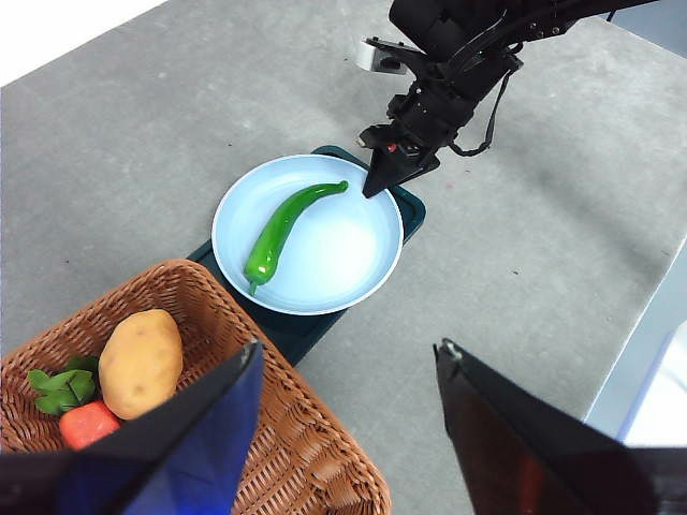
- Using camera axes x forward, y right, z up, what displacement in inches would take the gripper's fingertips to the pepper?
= (15.6, -3.0, 2.5)
